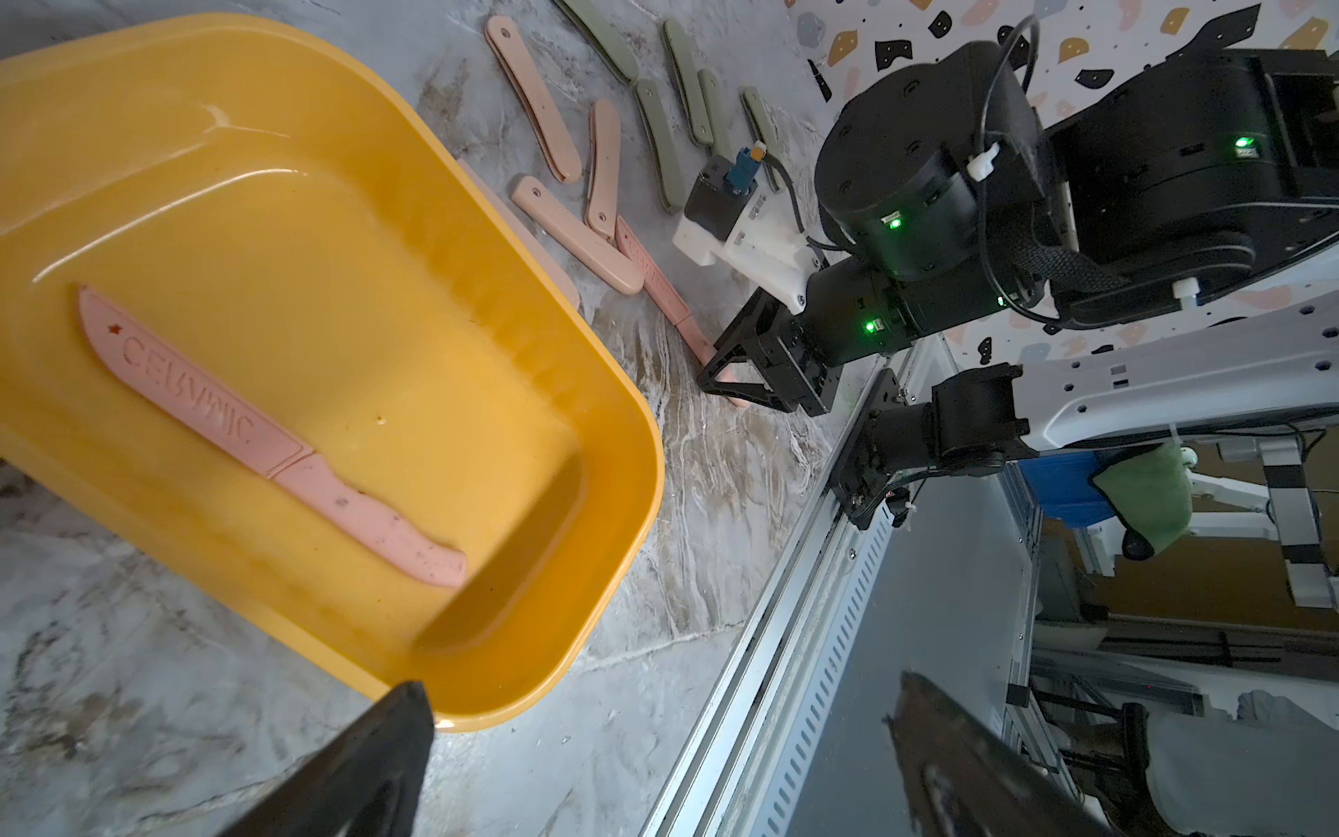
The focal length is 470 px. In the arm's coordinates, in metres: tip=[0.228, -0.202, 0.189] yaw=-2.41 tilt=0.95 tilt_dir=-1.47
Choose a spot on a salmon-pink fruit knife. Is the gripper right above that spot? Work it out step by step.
Salmon-pink fruit knife: at (137, 356)
Where the gripper would land: (436, 622)
Error right in the image ≈ -0.114 m
Error up in the image ≈ 0.094 m
Image right, in the arm's axes = (cos(yaw), sin(yaw)) = (cos(-2.41), sin(-2.41)) = (-0.744, -0.668)
Image up, in the arm's axes = (-sin(yaw), cos(yaw)) = (0.668, -0.744)
Move = error right * image right + error up * image up = -0.114 * (-0.744, -0.668) + 0.094 * (0.668, -0.744) = (0.148, 0.006) m
Target = tip + move = (0.228, -0.202) + (0.148, 0.006) = (0.376, -0.196) m
Distance to move = sqrt(0.148^2 + 0.006^2) = 0.148 m
Lined up (within 0.02 m)? 0.148 >= 0.02, so no
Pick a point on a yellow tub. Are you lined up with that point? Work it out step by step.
Yellow tub: at (225, 178)
Where the gripper would land: (436, 622)
Error right in the image ≈ -0.102 m
Error up in the image ≈ 0.171 m
Image right, in the arm's axes = (cos(yaw), sin(yaw)) = (cos(-2.41), sin(-2.41)) = (-0.744, -0.668)
Image up, in the arm's axes = (-sin(yaw), cos(yaw)) = (0.668, -0.744)
Move = error right * image right + error up * image up = -0.102 * (-0.744, -0.668) + 0.171 * (0.668, -0.744) = (0.190, -0.059) m
Target = tip + move = (0.228, -0.202) + (0.190, -0.059) = (0.418, -0.261) m
Distance to move = sqrt(0.190^2 + (-0.059)^2) = 0.199 m
Lined up (within 0.02 m)? 0.199 >= 0.02, so no
